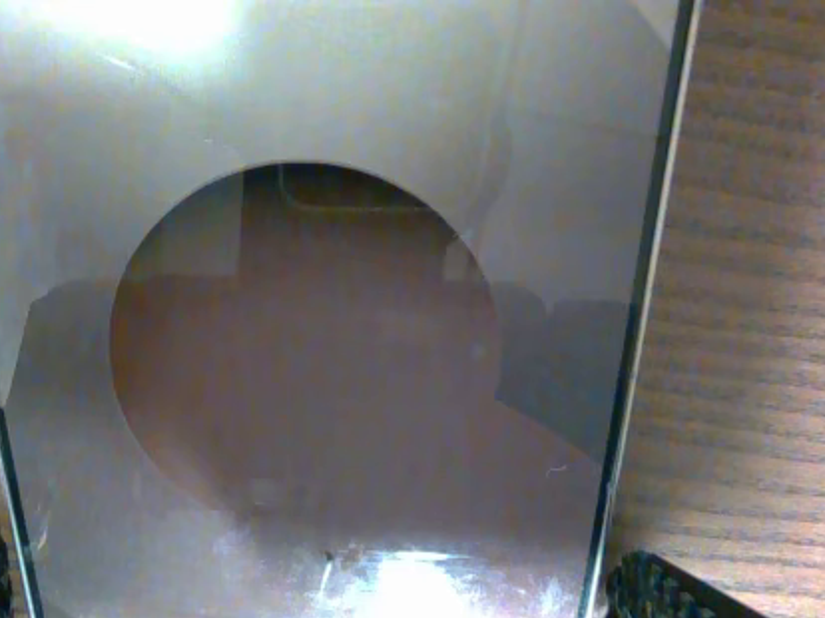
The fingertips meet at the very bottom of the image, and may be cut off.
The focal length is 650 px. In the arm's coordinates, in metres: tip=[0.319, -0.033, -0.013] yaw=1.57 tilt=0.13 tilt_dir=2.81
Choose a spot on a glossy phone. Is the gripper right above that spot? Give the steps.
Glossy phone: at (319, 359)
Spot straight below the gripper: (317, 587)
Gap right in the picture ~ 0.001 m
Gap up in the picture ~ 0.036 m
Picture right, in the arm's axes = (cos(yaw), sin(yaw)) = (cos(1.57), sin(1.57)) = (0.001, 1.000)
Picture up, in the arm's axes = (-sin(yaw), cos(yaw)) = (-1.000, 0.001)
Move = gap right * picture right + gap up * picture up = 0.001 * (0.001, 1.000) + 0.036 * (-1.000, 0.001) = (-0.036, 0.001) m
New position = tip + move = (0.319, -0.033) + (-0.036, 0.001) = (0.283, -0.032) m
Distance to move = sqrt((-0.036)**2 + 0.001**2) = 0.036 m
Lined up (within 0.02 m)? 0.036 >= 0.02, so no
